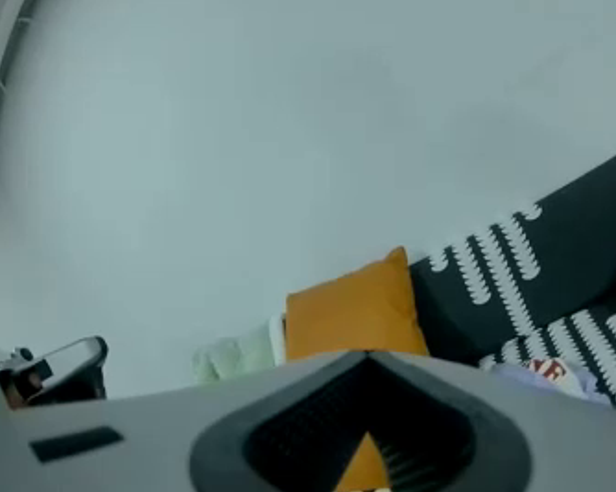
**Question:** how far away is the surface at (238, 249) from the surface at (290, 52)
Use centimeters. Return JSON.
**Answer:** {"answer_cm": 53.8}

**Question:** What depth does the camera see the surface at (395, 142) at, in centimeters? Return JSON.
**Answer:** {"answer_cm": 56.4}

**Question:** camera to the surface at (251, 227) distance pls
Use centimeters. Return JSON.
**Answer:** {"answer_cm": 76.8}

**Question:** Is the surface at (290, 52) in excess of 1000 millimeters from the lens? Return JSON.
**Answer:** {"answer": false}

